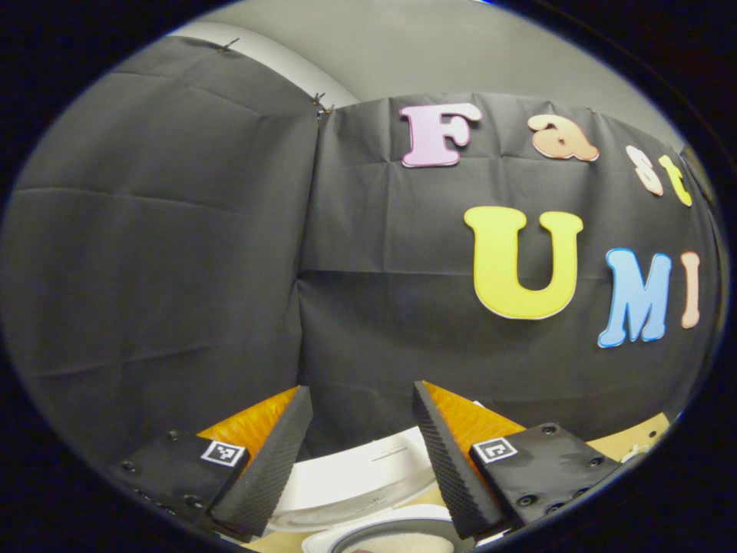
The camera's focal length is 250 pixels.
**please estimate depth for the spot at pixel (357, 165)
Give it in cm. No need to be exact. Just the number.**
71

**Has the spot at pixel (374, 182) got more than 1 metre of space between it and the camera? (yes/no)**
No

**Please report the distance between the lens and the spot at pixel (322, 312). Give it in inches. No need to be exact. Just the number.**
28

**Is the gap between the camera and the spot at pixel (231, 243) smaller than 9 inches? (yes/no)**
No

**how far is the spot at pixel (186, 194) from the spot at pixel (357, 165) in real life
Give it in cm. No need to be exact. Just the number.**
52

